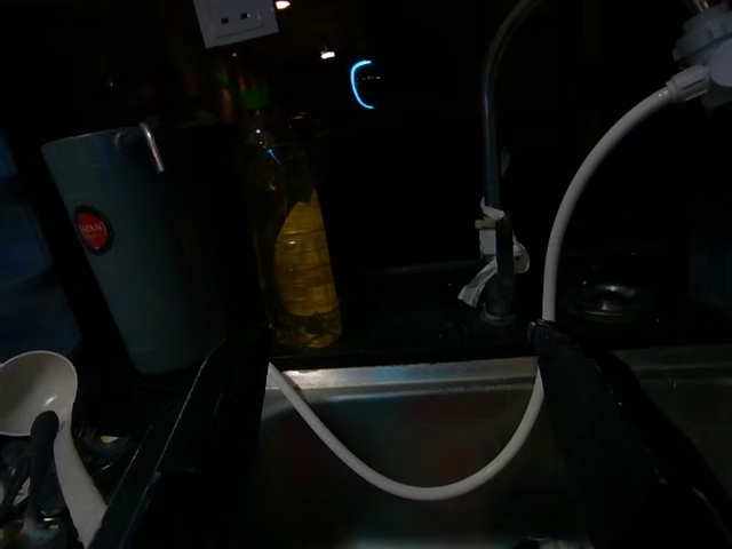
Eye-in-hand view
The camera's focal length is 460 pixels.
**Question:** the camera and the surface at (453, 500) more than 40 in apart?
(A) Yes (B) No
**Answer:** B

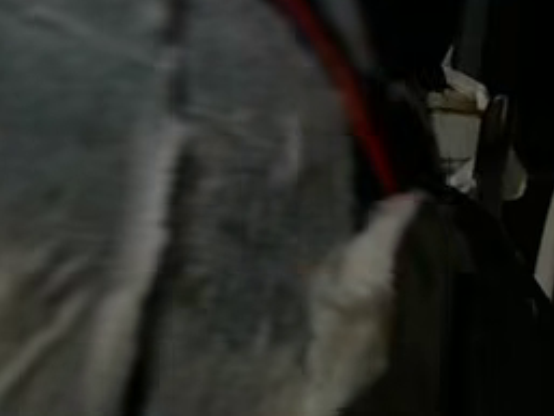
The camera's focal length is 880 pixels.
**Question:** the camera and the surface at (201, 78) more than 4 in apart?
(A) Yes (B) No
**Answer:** B

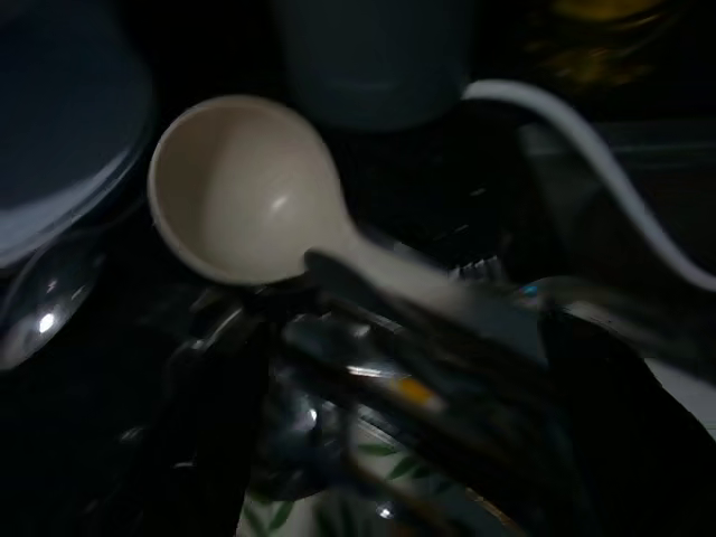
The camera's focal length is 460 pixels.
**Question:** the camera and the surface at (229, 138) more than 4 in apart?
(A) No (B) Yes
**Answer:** B

